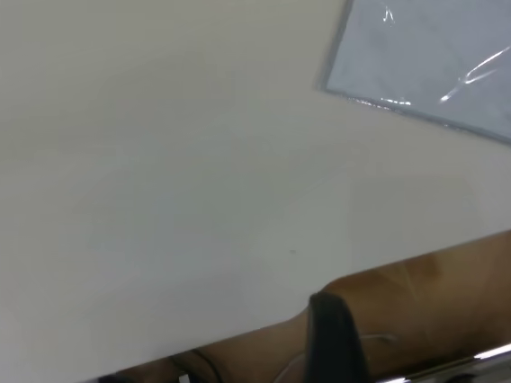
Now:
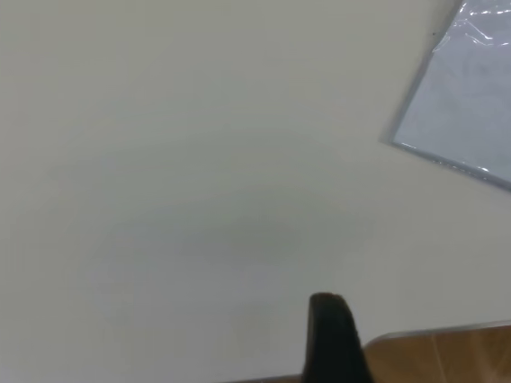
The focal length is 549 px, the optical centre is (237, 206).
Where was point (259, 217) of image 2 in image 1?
[209, 185]
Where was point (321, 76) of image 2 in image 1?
[248, 23]
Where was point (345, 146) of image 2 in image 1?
[281, 99]
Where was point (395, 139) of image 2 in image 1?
[328, 85]
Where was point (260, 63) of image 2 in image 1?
[184, 16]
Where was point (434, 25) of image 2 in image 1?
out of view
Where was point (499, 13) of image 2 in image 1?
out of view
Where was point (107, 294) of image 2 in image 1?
[80, 283]
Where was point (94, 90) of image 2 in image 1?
[16, 71]
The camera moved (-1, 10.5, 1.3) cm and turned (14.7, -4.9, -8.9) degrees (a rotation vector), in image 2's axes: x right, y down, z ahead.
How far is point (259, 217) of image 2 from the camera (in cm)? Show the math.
Match in image 1: (209, 185)
Lens distortion: small
With the camera's turn undone = (209, 185) rotated by (-14.7, 4.9, 8.9) degrees = (248, 327)
Parallax in y = 327 − 217 = 110 px
Pixels from centre = 327 − 206 = 121 px
Depth = (focal length × move down − pixels from centre × move ahead) / parallax = (549 × 10.5 − 121 × 1.3) / 110 = (5764.5 − 157.3) / 110 = 5607.2 / 110 = 51.0 cm
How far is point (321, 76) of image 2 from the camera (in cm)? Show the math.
Match in image 1: (248, 23)
Lens distortion: small
With the camera's turn undone = (248, 23) rotated by (-14.7, 4.9, 8.9) degrees = (310, 176)
Parallax in y = 176 − 76 = 100 px
Pixels from centre = 176 − 206 = -30 px
Depth = (focal length × move down − pixels from centre × move ahead) / parallax = (549 × 10.5 − (-30) × 1.3) / 100 = (5764.5 − (-39)) / 100 = 5803.5 / 100 = 58.0 cm
